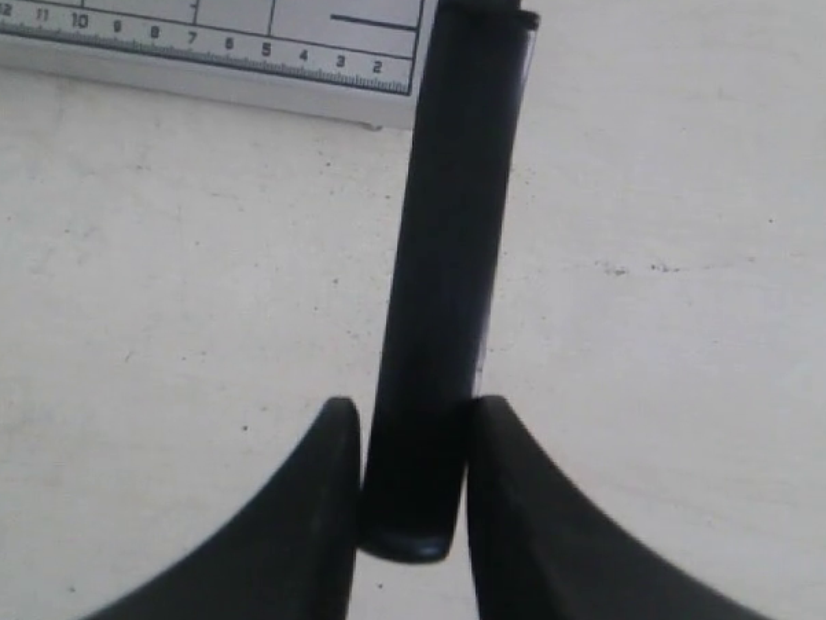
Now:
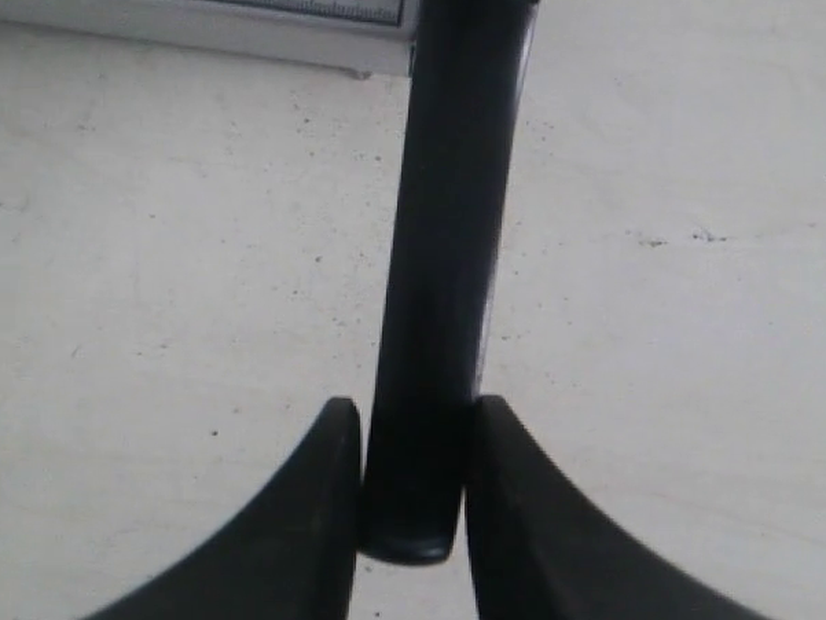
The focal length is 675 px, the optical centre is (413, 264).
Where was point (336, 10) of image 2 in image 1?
[358, 81]
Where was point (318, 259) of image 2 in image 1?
[335, 281]
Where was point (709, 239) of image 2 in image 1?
[665, 270]
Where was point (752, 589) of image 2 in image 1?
[702, 569]
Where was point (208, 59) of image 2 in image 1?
[246, 113]
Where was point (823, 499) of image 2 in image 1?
[763, 493]
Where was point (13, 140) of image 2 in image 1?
[81, 177]
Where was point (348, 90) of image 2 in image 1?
[363, 139]
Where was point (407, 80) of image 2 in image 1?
[413, 132]
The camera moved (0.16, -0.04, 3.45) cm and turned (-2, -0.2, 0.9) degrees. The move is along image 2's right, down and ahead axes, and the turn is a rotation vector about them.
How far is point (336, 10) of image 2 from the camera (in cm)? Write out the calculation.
Same point in image 1: (358, 81)
Lens distortion: small
With the camera's turn undone = (358, 81) rotated by (2, 0.2, -0.9) degrees = (357, 56)
Disparity in y = 56 - 10 = 46 px
Pixels from centre = 56 - 264 = -208 px
Depth = (focal length × move down - pixels from centre × move ahead) / disparity = (675 × (-0.04) - (-208) × 3.45) / 46 = (-27 - (-717.6)) / 46 = 690.6 / 46 = 15.0 cm
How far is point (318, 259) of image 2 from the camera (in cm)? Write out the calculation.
Same point in image 1: (335, 281)
Lens distortion: small
With the camera's turn undone = (335, 281) rotated by (2, 0.2, -0.9) degrees = (338, 259)
Disparity in x = 338 - 318 = 20 px
Pixels from centre = 338 - 413 = -75 px
Depth = (focal length × move right - pixels from centre × move ahead) / disparity = (675 × 0.16 - (-75) × 3.45) / 20 = (108 - (-258.75)) / 20 = 366.75 / 20 = 18.3 cm
